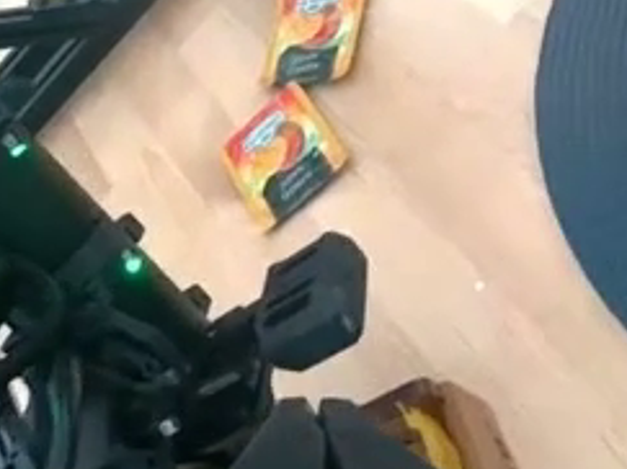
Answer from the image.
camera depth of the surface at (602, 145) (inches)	16
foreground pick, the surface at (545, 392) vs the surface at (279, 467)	surface at (279, 467)
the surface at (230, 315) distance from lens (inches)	12
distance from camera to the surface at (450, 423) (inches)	13
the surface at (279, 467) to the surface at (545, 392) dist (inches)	12
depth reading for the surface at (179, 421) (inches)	12
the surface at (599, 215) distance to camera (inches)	15
